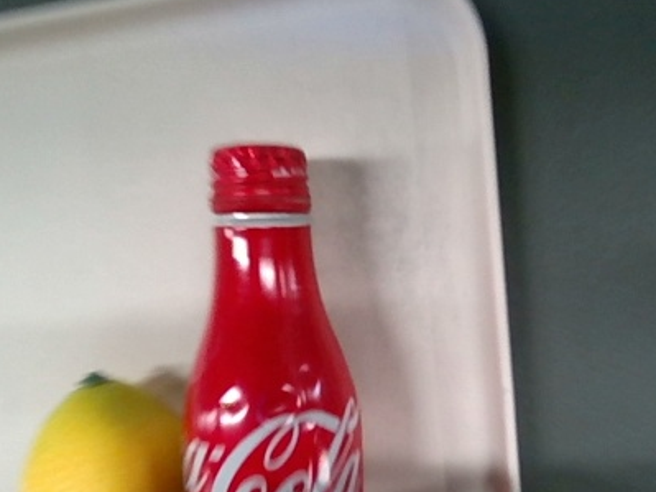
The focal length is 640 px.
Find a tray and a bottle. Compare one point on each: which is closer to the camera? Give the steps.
Tray: at (18, 176), depth ≈ 23.1 cm
Bottle: at (272, 423), depth ≈ 16.4 cm
Compare the depths: 16.4 < 23.1
Closer to the camera: bottle
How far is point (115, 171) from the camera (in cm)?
22.4
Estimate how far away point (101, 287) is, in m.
0.230
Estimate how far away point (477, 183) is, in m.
0.206
